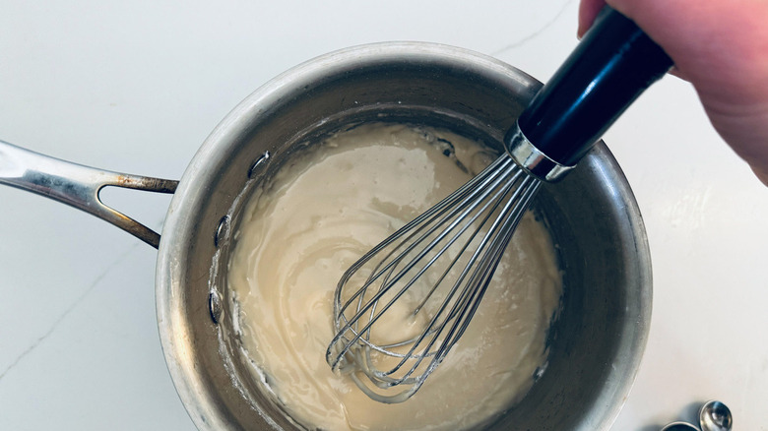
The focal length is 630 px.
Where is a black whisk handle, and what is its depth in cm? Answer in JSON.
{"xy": [593, 88], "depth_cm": 19.3}
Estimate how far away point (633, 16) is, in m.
0.184
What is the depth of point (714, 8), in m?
0.192
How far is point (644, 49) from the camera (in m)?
0.186
